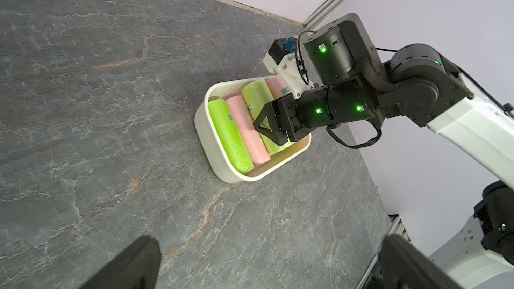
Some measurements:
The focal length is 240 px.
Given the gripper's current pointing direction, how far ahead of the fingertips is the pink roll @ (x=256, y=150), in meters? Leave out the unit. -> 0.283
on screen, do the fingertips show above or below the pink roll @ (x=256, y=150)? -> below
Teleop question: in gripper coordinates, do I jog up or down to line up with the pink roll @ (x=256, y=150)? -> down
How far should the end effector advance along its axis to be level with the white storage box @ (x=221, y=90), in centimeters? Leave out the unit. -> 32.0
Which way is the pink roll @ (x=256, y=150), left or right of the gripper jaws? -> left
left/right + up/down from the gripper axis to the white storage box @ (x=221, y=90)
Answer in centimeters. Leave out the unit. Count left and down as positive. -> [+7.4, +6.1]
